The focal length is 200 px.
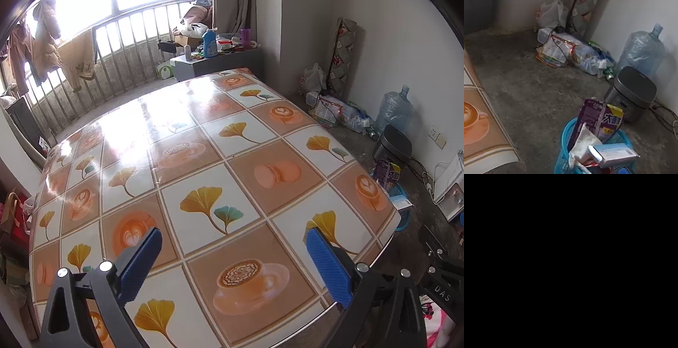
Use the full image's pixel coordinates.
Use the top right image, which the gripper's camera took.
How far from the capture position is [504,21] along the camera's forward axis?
4.418 feet

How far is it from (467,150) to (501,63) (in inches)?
38.68

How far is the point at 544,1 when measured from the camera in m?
1.44

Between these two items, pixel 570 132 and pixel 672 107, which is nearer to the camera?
pixel 570 132

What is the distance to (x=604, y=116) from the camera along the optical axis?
2.027ft

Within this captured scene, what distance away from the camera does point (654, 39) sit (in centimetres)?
112.9

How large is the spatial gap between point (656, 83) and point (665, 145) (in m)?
0.50

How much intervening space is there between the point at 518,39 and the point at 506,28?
0.486ft

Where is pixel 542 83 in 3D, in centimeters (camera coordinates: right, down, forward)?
(-15.2, -2.0, 105.1)

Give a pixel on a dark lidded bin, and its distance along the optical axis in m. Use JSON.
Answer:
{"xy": [631, 93], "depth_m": 0.921}

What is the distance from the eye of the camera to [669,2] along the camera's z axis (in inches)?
44.83

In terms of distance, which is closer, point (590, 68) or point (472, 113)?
point (472, 113)

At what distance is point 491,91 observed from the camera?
0.88 meters

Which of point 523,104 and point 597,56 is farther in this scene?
point 597,56

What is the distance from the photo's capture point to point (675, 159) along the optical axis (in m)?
0.97

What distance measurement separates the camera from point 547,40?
1.29 meters

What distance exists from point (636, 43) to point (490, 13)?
1.02 m

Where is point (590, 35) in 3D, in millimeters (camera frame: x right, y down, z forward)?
(172, -437, 1630)

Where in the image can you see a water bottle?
[641, 53]

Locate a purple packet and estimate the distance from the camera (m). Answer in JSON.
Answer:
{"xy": [604, 115], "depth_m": 0.618}
